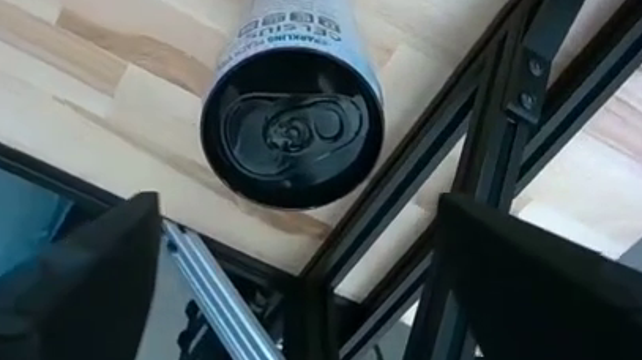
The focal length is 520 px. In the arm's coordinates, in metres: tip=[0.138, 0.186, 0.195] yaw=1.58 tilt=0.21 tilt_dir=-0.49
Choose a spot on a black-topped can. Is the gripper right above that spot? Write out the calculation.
Black-topped can: at (292, 127)
Spot straight below the gripper: (317, 110)
Error right in the picture ≈ -0.007 m
Error up in the picture ≈ -0.006 m
Picture right, in the arm's axes = (cos(yaw), sin(yaw)) = (cos(1.58), sin(1.58)) = (-0.009, 1.000)
Picture up, in the arm's axes = (-sin(yaw), cos(yaw)) = (-1.000, -0.009)
Move = error right · picture right + error up · picture up = -0.007 · (-0.009, 1.000) + (-0.006) · (-1.000, -0.009) = (0.006, -0.007) m
Goal = tip + move = (0.138, 0.186) + (0.006, -0.007) = (0.144, 0.179) m
Distance to move = √(0.006² + (-0.007)²) = 0.009 m
Lined up (within 0.02 m)? 0.009 < 0.02, so yes
